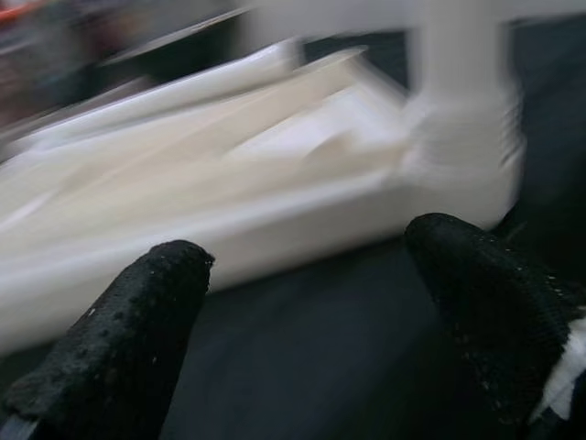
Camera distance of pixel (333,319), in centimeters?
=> approximately 17.7 cm
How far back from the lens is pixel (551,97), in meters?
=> approximately 0.312 m
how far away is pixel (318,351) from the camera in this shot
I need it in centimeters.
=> approximately 16.5 cm
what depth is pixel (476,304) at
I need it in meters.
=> approximately 0.074 m
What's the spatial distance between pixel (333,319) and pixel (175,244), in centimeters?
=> approximately 10.6 cm
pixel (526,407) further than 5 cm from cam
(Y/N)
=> Y
